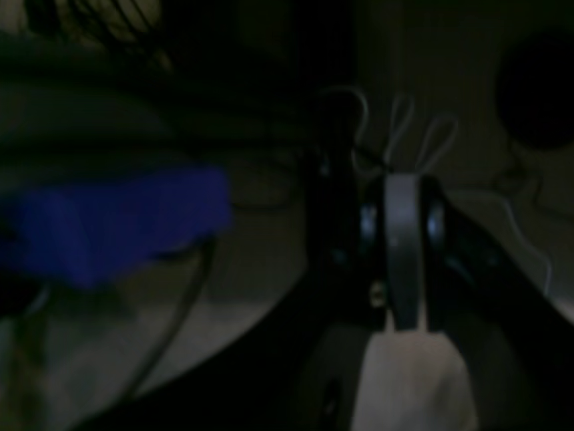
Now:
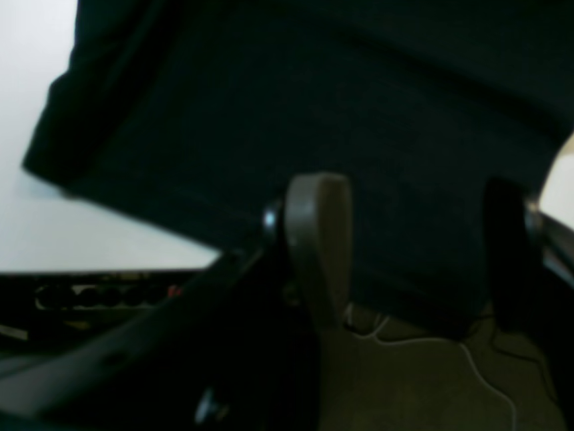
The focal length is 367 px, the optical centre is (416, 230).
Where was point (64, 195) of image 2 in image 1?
out of view
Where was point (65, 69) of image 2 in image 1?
out of view
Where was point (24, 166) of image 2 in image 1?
out of view
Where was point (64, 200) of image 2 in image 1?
out of view
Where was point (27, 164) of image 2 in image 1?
out of view
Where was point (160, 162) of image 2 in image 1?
out of view
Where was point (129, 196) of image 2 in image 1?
out of view
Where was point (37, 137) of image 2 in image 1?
out of view
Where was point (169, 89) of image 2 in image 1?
out of view
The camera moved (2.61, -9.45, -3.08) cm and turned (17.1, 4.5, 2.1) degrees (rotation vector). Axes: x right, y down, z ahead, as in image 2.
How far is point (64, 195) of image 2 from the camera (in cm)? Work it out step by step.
In image 1: out of view, so can't triangulate
Depth by eye: about 14.2 cm
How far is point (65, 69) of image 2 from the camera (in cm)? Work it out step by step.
In image 1: out of view, so can't triangulate
Depth by eye: about 14.4 cm
